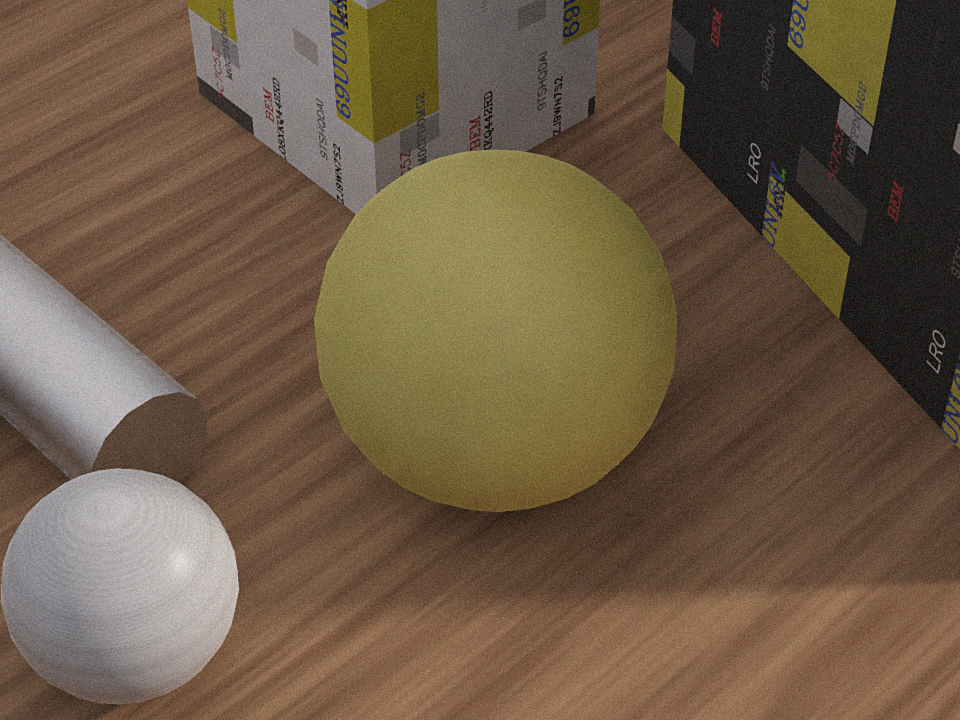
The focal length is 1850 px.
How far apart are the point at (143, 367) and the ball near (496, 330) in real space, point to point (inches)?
Approximately 3.0 inches
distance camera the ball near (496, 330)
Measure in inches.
Approximately 12.2 inches
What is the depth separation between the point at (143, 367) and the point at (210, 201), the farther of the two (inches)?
Approximately 2.9 inches
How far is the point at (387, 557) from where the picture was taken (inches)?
Approximately 13.6 inches
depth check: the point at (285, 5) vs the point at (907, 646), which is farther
The point at (285, 5)
